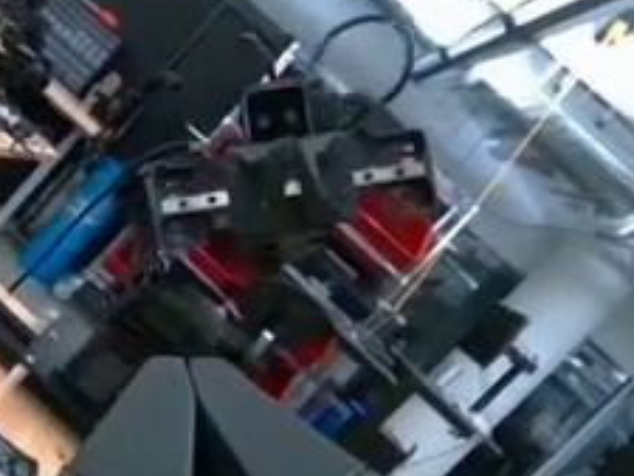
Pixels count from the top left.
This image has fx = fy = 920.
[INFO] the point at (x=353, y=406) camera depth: 3.98 metres.
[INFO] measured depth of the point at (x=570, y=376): 4.46 metres.
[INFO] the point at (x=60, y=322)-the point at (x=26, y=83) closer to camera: The point at (x=60, y=322).
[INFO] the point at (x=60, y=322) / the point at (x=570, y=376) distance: 3.95 metres.
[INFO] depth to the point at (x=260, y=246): 0.60 metres.
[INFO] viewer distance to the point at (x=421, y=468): 4.08 metres.
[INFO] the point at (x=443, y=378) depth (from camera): 4.22 metres.
